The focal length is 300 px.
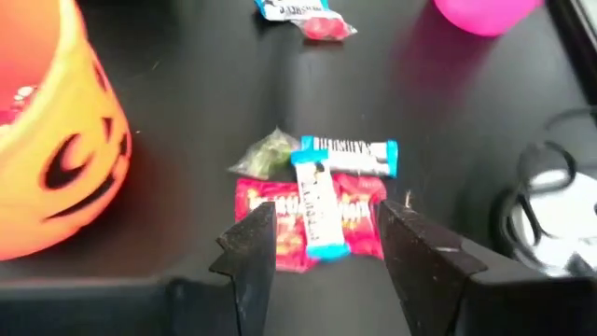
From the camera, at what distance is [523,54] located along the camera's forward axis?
0.384m

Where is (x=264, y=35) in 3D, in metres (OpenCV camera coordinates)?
(-0.035, -0.142, 0.331)

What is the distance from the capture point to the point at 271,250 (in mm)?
98

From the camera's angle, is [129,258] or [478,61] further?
[478,61]

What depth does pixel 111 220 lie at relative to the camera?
23.4 cm

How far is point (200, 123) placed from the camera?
27.8 cm

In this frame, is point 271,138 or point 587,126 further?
point 587,126

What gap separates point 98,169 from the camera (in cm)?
18.7

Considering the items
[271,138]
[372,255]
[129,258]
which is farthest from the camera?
[271,138]

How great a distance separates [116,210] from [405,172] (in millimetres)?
254

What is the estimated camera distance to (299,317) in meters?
0.227

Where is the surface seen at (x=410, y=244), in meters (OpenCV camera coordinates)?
(0.030, 0.021, 0.080)

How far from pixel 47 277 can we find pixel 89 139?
0.123 metres

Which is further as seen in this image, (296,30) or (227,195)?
(296,30)

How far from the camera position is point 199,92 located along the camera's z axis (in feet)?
0.952

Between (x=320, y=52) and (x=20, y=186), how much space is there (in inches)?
11.15

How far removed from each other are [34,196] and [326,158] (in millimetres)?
195

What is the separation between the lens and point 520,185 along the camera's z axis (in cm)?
25.5

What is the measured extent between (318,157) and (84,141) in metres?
0.168

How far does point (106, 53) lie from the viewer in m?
0.293

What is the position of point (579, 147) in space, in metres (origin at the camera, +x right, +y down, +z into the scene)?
(0.314, -0.021, 0.333)

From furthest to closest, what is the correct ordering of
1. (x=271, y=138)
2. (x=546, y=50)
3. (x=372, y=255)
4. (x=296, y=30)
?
(x=546, y=50), (x=296, y=30), (x=271, y=138), (x=372, y=255)

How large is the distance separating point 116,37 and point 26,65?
0.319 feet
